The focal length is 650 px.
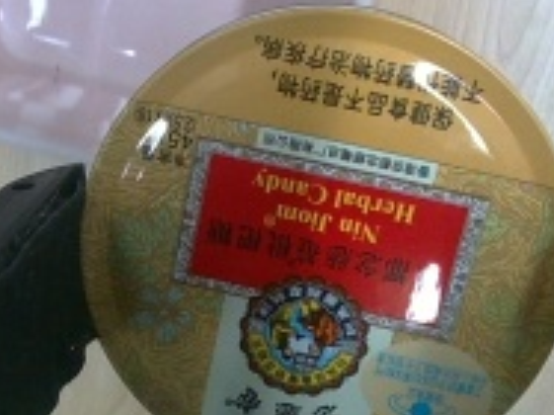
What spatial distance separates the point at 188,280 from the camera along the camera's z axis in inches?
3.51

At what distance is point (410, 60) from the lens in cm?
8.2

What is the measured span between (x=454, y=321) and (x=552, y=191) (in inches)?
0.86

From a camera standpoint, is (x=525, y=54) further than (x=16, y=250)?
Yes

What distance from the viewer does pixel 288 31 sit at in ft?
0.269

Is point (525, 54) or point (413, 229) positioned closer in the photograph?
point (413, 229)

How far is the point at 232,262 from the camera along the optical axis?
88 mm

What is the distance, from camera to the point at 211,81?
0.084 metres

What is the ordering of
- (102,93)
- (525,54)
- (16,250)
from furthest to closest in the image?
(102,93) → (525,54) → (16,250)

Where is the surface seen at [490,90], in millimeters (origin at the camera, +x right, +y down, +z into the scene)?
(27, -15, 83)

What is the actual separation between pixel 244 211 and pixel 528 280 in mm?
40

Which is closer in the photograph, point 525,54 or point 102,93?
point 525,54

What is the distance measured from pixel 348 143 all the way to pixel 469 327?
3.1 centimetres

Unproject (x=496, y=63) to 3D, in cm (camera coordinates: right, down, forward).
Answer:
(8.0, -5.3, 23.6)

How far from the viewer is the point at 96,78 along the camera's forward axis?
0.839 ft

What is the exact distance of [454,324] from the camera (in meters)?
0.089

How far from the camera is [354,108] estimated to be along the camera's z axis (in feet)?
0.272

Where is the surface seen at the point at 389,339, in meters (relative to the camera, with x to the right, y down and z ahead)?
(0.015, 0.018, 0.090)

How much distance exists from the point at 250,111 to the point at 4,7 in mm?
213

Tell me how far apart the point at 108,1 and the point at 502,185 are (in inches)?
8.12

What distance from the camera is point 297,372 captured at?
0.299 ft

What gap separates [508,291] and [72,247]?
0.196ft

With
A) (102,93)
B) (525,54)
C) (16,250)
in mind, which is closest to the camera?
(16,250)
